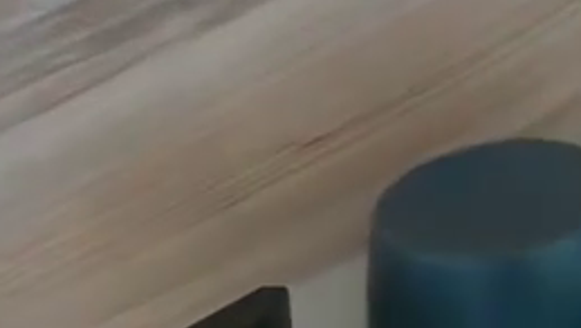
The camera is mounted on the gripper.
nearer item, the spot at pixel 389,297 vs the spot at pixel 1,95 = spot at pixel 389,297
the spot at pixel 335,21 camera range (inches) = 5
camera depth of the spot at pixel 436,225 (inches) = 3
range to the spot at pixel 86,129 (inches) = 5
